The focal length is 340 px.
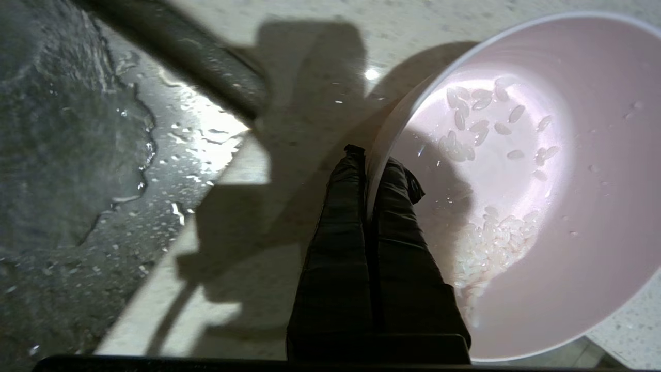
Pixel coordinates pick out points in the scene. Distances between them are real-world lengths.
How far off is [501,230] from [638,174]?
0.06 meters

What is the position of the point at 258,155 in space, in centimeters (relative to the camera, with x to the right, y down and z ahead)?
(-3.0, -1.5, 14.1)

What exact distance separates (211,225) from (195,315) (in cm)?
3.9

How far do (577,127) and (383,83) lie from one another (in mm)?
93

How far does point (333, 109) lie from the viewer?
14.5cm

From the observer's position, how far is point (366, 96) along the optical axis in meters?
0.15

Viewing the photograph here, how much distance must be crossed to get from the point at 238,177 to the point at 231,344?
0.07m

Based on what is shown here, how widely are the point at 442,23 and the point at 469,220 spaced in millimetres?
94

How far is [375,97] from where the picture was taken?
0.15 m

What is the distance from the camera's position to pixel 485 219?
169mm

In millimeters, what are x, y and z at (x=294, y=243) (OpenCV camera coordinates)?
(-16, 23, 147)

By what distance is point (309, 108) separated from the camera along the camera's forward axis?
14.3 cm

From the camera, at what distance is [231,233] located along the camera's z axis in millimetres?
142

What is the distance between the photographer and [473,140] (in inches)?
6.21

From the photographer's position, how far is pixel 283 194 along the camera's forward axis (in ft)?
0.47

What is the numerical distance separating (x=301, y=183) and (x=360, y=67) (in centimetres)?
5.6

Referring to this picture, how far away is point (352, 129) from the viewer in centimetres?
14.7

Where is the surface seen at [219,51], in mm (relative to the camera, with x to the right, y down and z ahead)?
(-45, -56, 135)
